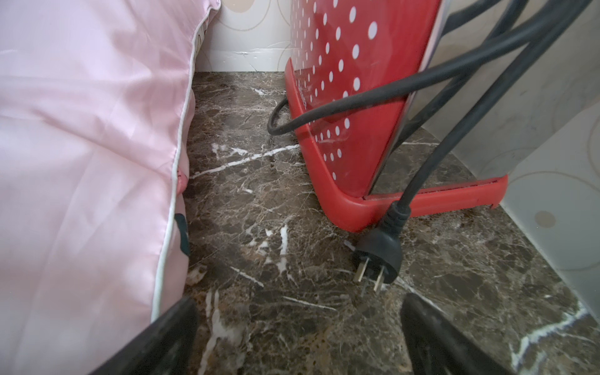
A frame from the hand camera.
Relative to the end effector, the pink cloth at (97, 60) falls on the left.
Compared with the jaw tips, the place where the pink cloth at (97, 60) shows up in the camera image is higher.
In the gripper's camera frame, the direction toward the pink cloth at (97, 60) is up.
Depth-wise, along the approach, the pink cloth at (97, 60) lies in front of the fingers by 9.3 cm.
